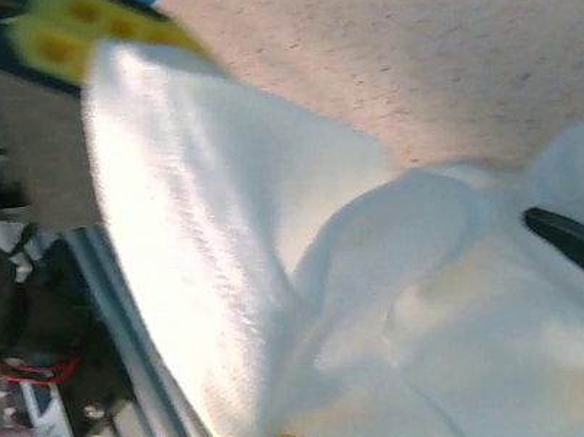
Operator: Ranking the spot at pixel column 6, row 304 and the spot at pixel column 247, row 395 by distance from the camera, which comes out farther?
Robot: spot at pixel column 6, row 304
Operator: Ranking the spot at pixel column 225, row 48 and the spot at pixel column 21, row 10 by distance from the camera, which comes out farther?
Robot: spot at pixel column 225, row 48
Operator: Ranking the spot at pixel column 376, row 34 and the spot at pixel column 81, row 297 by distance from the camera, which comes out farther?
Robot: spot at pixel column 81, row 297
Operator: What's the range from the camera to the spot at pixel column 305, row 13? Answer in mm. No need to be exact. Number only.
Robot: 464
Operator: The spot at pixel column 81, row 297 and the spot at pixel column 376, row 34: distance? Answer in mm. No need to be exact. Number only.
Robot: 327
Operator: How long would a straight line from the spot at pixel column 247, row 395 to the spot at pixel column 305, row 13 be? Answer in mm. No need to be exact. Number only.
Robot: 425
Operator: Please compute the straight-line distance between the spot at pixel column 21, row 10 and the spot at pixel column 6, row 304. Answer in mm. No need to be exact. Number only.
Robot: 311
